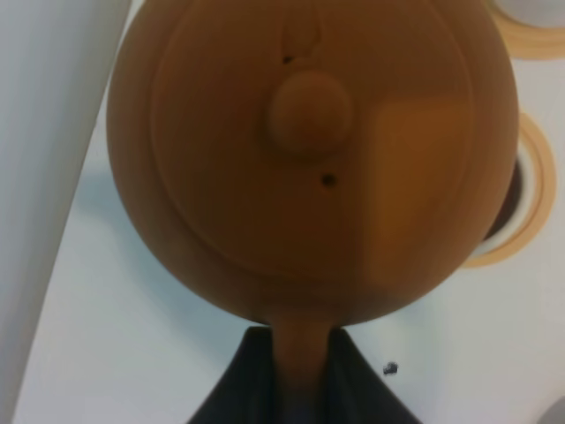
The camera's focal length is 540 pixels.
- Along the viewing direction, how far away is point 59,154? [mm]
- Its depth is about 320 millimeters.
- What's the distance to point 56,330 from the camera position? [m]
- Looks like 0.323 meters.
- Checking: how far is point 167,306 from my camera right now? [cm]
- Roughly 29.7 centimeters.
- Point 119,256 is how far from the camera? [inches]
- 12.1 inches or so.
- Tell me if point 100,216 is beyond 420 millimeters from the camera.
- nope
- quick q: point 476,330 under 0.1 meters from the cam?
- nope
